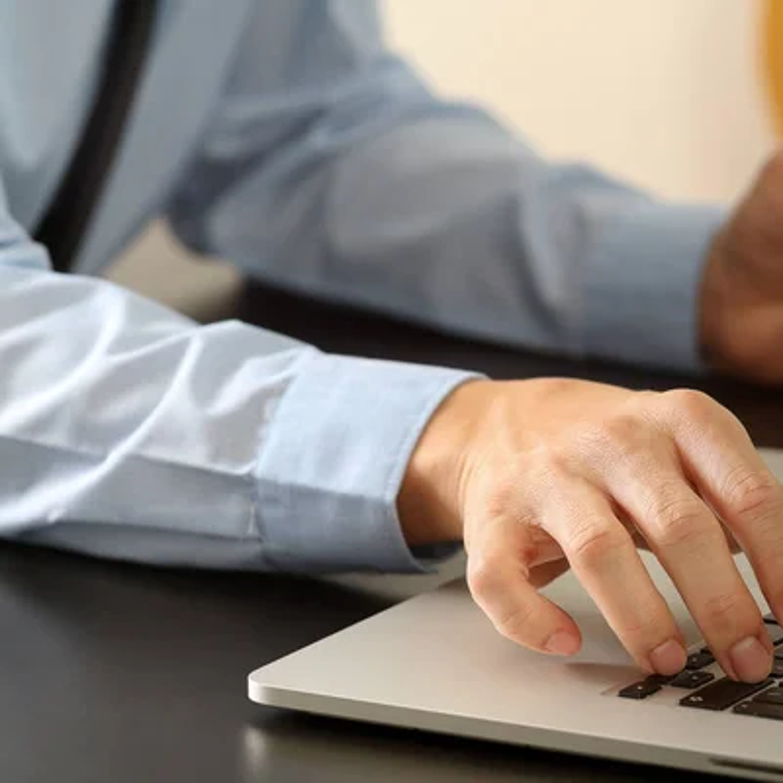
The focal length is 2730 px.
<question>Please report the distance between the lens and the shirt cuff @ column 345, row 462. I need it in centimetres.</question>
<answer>104.1 centimetres</answer>
